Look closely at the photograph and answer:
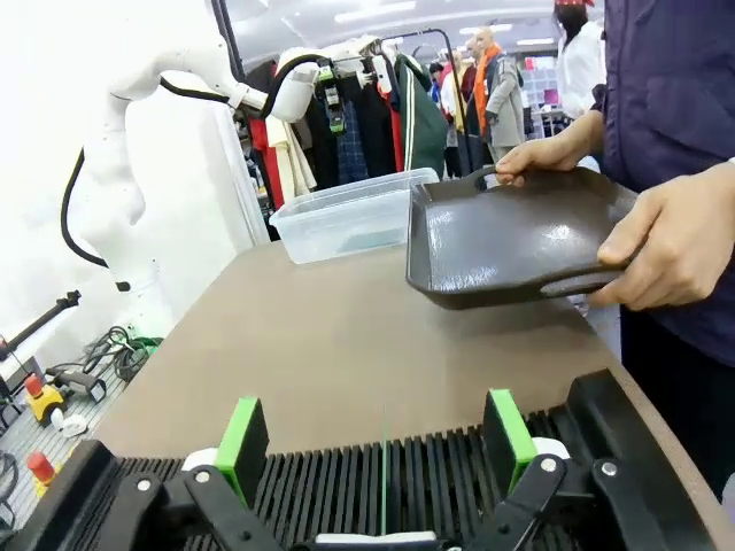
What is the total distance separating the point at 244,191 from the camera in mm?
2201

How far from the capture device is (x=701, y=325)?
33.6 cm

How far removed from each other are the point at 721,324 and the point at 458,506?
12.93 inches

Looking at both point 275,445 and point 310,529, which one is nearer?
point 310,529

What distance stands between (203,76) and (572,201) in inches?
31.29

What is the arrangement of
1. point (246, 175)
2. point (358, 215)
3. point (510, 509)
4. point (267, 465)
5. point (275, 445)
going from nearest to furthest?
point (510, 509)
point (267, 465)
point (275, 445)
point (358, 215)
point (246, 175)

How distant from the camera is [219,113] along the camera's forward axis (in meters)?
2.04

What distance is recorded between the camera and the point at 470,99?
3256 millimetres

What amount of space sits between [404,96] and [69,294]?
1.59 meters

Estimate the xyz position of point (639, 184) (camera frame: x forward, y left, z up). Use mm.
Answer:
(402, -317, 117)

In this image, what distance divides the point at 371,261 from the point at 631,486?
65.1 centimetres

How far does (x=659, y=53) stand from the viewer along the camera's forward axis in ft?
1.01

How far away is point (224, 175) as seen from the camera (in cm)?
201.1

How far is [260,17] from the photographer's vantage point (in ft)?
12.36

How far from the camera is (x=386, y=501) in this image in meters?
0.25

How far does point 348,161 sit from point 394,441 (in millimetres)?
1741

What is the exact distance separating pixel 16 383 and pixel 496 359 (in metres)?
1.15

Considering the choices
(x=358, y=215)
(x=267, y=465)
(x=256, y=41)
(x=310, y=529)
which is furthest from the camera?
(x=256, y=41)

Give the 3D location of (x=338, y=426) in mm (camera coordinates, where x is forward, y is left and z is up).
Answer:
(357, 27, -128)

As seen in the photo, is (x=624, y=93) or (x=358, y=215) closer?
(x=624, y=93)

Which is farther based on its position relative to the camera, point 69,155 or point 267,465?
point 69,155

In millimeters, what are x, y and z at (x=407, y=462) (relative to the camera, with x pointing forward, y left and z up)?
(277, -28, -127)

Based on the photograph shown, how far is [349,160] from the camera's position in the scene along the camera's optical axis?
1.89 meters
